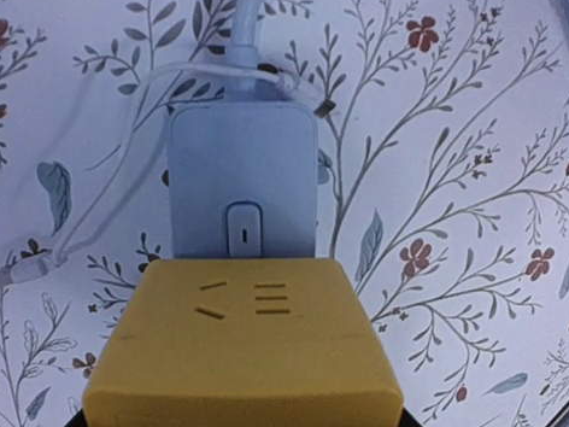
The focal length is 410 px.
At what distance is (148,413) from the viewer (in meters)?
0.06

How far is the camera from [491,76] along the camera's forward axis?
14.8 cm

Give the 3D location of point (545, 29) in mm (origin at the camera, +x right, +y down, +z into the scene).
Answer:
(118, -79, 146)

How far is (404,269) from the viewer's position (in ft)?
0.54

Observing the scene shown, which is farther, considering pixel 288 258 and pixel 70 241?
pixel 70 241

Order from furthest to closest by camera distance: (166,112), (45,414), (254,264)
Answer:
(45,414), (166,112), (254,264)

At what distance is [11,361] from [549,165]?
10.35 inches

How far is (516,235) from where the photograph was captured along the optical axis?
0.17 meters

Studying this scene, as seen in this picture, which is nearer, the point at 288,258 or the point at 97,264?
the point at 288,258

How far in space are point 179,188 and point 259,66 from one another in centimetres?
5.2

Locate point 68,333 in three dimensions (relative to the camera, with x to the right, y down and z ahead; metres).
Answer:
(-0.090, 0.052, 0.152)

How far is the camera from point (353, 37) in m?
0.14

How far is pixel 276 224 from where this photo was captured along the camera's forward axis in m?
0.12

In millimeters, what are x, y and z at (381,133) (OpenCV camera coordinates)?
(36, -29, 148)

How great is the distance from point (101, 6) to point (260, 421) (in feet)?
0.44

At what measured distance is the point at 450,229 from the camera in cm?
16.3

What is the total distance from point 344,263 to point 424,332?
0.06m

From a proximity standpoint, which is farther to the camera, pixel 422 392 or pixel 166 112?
pixel 422 392

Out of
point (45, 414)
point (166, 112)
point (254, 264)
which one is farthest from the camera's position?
point (45, 414)

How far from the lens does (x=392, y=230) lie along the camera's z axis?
15.9 centimetres

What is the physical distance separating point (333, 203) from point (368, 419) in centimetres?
9.4

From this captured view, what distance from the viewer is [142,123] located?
0.441 ft

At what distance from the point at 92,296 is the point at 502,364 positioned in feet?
0.67
